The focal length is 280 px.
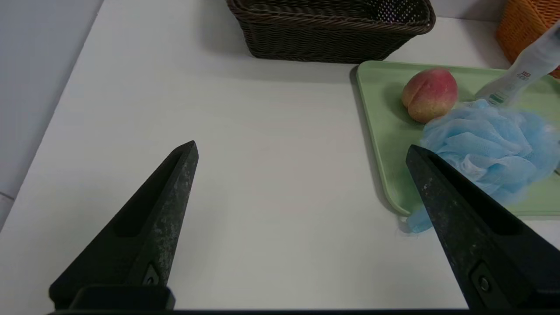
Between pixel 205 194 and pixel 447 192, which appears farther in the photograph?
pixel 205 194

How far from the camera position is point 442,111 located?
0.384 metres

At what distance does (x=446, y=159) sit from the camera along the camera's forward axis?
0.305m

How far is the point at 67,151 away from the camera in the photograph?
1.105ft

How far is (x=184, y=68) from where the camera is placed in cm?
42.3

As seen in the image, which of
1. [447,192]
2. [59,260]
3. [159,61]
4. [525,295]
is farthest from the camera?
[159,61]

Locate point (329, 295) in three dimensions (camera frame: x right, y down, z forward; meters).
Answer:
(0.051, 0.140, 0.290)

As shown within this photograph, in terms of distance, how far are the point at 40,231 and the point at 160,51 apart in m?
0.290

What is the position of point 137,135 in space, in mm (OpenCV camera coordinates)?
(-181, -31, 358)

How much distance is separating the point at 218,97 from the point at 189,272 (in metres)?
0.235

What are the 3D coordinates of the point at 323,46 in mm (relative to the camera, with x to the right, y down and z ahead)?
(68, -173, 431)

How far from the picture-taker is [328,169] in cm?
36.4

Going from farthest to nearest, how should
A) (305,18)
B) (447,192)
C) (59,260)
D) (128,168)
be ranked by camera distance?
(305,18), (128,168), (59,260), (447,192)

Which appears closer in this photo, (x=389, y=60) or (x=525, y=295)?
(x=525, y=295)

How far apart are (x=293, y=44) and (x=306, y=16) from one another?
0.204 ft

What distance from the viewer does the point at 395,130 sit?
0.405 metres

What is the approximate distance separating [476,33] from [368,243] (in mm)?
506

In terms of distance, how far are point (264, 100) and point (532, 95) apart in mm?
457

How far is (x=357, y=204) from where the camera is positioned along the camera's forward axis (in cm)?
34.3

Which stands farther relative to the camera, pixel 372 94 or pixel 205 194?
pixel 372 94

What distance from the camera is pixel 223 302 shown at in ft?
0.909

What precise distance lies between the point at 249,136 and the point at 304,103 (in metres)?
0.100

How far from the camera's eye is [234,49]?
457mm
